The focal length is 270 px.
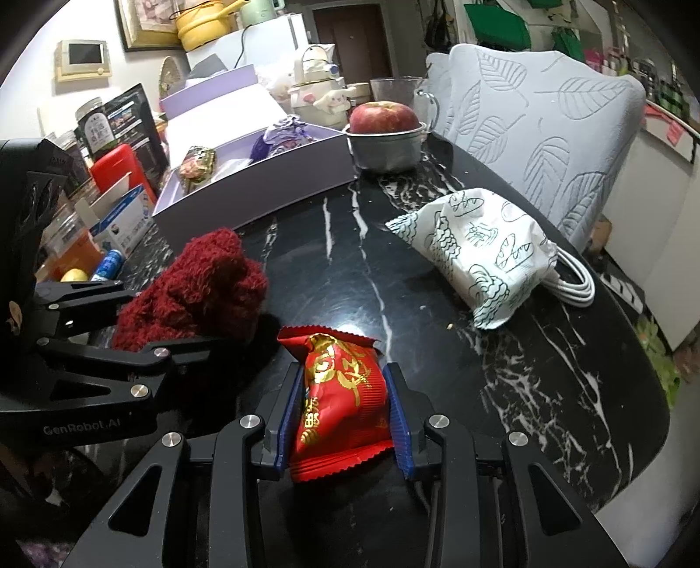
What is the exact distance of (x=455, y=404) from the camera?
0.114 meters

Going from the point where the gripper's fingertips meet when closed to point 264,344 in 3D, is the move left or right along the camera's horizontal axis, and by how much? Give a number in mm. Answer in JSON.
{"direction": "left", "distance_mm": 50}

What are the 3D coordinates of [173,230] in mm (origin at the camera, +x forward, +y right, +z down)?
(226, -172, -68)

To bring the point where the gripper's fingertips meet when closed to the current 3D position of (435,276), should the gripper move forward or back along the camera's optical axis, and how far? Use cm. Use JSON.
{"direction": "forward", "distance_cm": 4.1}

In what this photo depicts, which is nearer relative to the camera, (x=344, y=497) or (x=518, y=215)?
(x=344, y=497)

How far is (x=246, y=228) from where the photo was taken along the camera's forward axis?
0.257m

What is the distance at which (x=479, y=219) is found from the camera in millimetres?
144

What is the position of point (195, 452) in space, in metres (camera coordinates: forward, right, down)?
(0.064, -0.046, 0.048)

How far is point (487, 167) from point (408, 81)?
6.35 inches

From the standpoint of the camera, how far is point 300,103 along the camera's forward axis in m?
0.379

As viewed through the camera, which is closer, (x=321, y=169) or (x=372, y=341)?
(x=372, y=341)

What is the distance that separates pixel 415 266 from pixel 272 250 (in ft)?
0.391

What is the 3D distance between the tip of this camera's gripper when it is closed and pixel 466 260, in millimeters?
85

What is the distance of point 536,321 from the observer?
13.3 centimetres

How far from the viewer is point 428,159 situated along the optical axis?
309 mm

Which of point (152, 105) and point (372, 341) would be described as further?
point (152, 105)

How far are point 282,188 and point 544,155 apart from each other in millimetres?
364

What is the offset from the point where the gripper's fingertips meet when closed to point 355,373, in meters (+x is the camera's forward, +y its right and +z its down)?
(-0.031, 0.003, -0.008)

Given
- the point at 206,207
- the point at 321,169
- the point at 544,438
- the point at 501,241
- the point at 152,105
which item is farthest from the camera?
the point at 152,105

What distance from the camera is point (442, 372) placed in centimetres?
12.7

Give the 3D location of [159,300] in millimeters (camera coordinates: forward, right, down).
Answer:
(113, -92, 1)

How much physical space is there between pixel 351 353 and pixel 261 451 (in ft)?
0.174

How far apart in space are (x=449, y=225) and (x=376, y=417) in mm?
111

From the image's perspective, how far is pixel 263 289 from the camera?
0.139 metres

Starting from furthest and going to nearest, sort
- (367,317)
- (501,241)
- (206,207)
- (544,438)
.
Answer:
(206,207), (367,317), (501,241), (544,438)

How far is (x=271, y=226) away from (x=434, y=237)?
164mm

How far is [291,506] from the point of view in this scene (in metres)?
0.093
